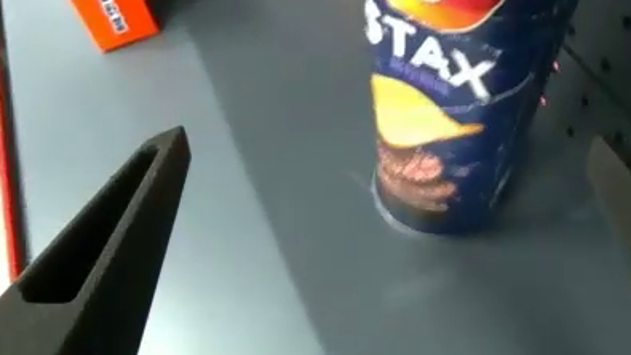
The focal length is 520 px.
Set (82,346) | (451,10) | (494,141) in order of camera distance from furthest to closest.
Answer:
(494,141) → (451,10) → (82,346)

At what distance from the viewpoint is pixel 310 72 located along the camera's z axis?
35.3 cm

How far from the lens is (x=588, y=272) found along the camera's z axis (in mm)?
266

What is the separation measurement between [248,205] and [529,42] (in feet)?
0.614

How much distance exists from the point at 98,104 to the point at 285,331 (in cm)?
19.9

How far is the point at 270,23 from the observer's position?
382 millimetres

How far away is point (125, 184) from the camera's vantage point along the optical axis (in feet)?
0.338

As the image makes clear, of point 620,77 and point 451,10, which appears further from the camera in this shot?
point 620,77

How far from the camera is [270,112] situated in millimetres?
338

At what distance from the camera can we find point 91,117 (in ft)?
1.154

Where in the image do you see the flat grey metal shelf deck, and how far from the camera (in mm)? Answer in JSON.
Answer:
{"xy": [261, 307], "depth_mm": 273}

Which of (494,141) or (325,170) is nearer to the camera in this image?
(494,141)

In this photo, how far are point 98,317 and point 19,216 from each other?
270 mm

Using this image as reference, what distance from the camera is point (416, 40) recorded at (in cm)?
16.8

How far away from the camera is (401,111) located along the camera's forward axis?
20.4 centimetres

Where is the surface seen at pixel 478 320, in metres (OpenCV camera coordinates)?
(0.081, 0.071, 0.260)

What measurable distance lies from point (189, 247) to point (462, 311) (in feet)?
0.485

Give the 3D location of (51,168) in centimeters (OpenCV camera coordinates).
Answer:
(-15.8, -0.6, 33.2)
